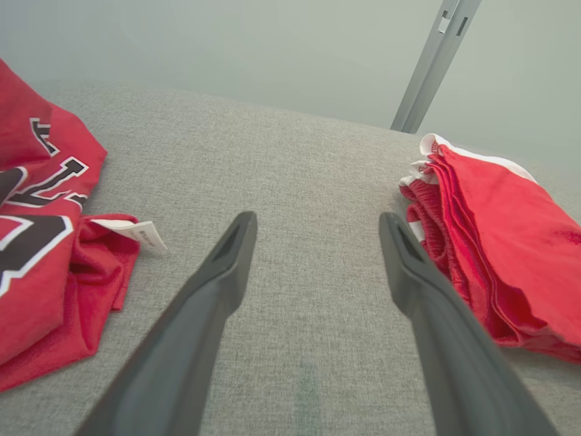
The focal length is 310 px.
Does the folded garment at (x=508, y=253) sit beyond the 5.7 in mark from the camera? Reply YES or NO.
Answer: YES
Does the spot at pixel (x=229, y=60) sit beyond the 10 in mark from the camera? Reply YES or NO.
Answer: YES
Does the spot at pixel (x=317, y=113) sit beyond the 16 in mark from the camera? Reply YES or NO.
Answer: YES
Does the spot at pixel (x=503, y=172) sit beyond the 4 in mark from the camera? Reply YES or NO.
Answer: YES
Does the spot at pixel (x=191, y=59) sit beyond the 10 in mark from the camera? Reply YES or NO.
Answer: YES
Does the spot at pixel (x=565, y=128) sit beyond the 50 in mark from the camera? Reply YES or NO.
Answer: NO
